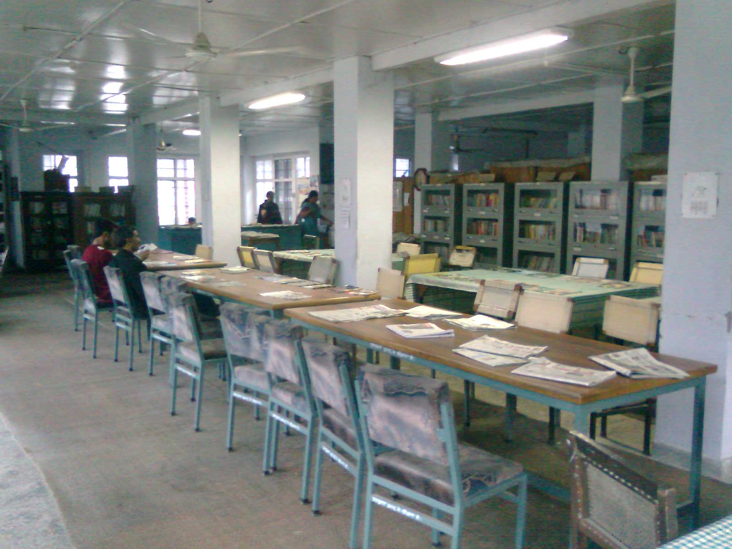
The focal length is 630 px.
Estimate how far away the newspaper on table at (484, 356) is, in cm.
291.2
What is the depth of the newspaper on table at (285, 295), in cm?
482.8
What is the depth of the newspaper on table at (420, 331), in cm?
346.6
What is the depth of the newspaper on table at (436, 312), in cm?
408.2
